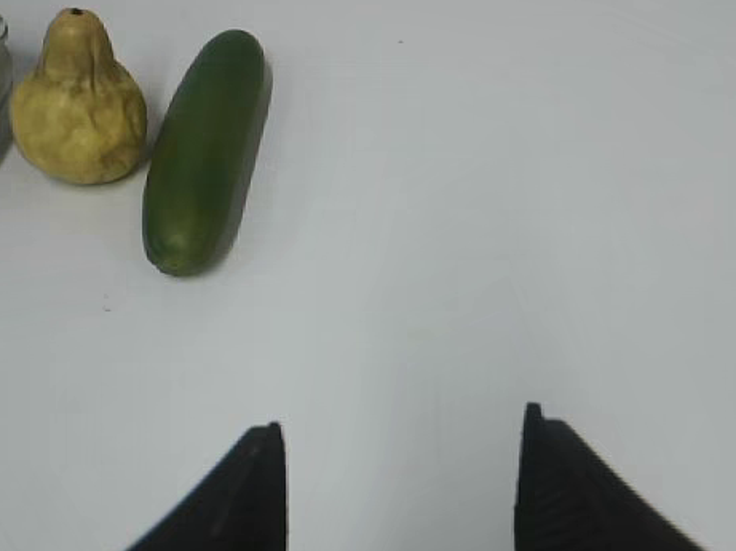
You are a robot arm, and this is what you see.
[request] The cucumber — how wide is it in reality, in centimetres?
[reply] A grasp on the cucumber requires a jaw opening of about 5.7cm.
